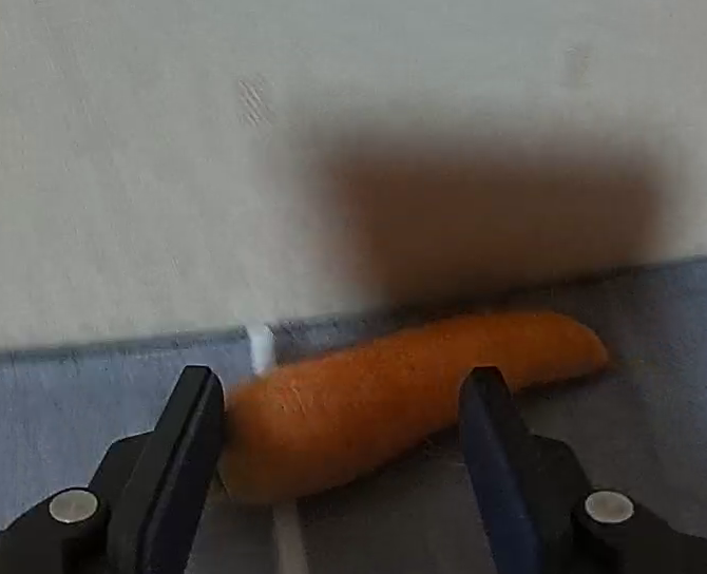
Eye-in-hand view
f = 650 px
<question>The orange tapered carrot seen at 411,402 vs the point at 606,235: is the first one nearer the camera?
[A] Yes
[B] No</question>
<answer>A</answer>
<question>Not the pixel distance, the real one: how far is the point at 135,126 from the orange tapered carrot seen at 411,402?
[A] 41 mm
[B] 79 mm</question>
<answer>B</answer>
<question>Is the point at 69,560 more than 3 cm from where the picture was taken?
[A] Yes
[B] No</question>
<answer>A</answer>
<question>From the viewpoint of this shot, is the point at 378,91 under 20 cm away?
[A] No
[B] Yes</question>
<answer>B</answer>
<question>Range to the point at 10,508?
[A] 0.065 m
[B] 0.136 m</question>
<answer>B</answer>
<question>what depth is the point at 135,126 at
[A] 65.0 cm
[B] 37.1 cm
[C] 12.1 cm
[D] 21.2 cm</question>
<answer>C</answer>
